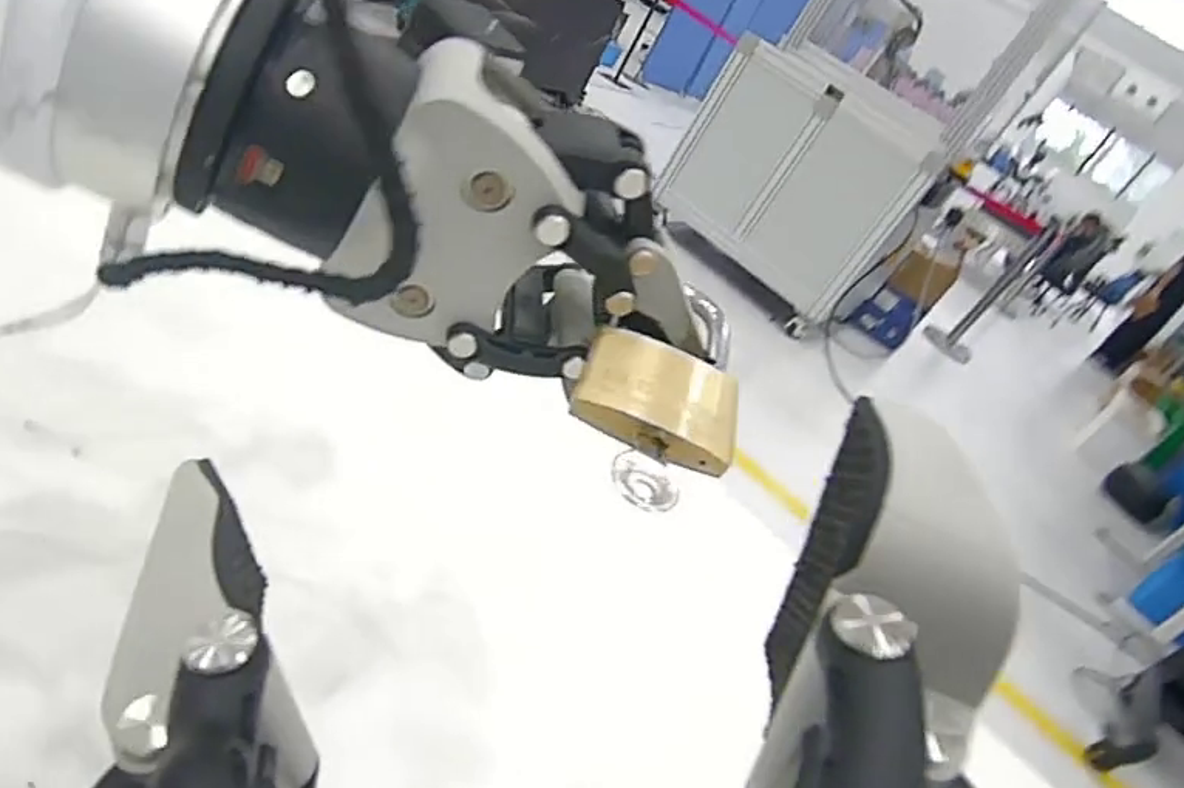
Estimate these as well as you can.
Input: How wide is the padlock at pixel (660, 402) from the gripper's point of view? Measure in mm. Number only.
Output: 29
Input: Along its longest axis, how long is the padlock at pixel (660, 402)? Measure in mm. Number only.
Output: 45
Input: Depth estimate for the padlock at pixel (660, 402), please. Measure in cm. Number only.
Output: 19.7
